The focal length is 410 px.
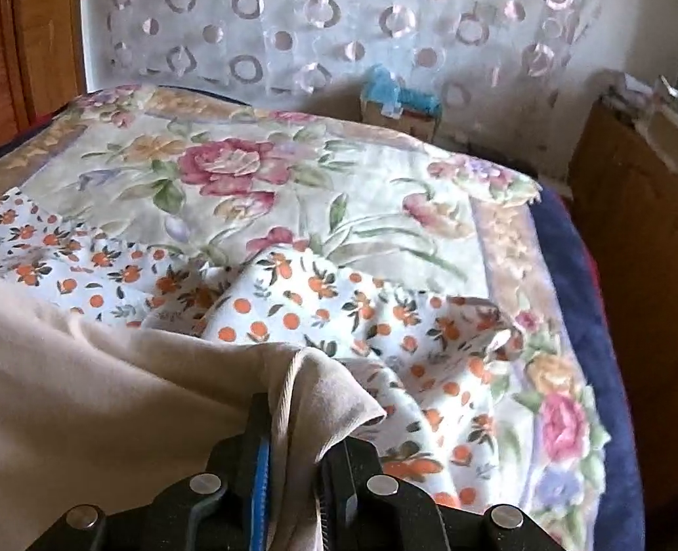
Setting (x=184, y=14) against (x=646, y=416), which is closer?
(x=646, y=416)

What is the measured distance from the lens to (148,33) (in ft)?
4.824

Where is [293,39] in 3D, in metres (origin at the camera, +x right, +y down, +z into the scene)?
(-0.156, -0.953, 1.481)

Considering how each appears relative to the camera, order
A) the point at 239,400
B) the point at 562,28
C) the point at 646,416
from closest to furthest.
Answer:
the point at 239,400, the point at 646,416, the point at 562,28

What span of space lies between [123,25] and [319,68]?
2.995 feet

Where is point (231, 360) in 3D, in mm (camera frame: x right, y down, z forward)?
(-34, 27, 128)

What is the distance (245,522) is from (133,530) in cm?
2.3

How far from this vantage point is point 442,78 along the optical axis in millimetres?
1552

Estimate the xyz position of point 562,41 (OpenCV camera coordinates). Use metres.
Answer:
(0.951, -0.983, 1.356)

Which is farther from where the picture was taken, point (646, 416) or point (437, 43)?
point (437, 43)

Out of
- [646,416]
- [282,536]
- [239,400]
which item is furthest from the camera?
[646,416]

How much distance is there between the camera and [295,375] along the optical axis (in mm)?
111

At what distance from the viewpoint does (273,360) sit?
0.119 m

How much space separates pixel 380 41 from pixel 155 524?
1724 mm

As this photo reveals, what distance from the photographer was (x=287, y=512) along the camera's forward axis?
0.301 ft

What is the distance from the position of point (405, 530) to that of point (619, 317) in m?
1.471

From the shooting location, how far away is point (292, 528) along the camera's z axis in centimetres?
9.1

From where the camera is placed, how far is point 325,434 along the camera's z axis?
97 mm

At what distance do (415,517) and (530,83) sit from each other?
1870mm

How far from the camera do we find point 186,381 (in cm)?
13.1

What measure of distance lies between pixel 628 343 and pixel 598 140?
88.2 centimetres

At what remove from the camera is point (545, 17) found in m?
1.307
